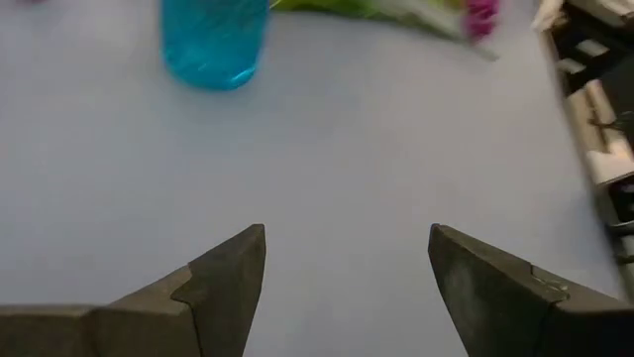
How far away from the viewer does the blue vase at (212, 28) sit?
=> 175 mm
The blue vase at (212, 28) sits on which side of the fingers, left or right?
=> left
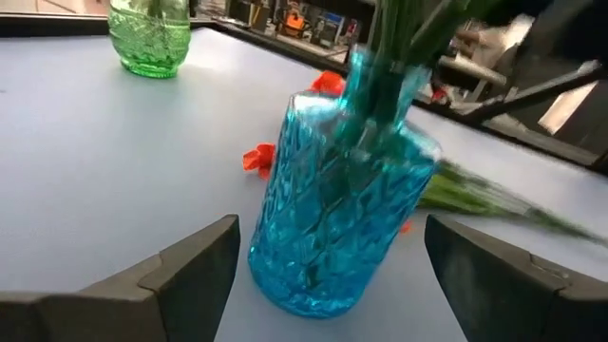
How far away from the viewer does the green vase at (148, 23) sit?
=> 285 mm
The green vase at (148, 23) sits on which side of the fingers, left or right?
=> left
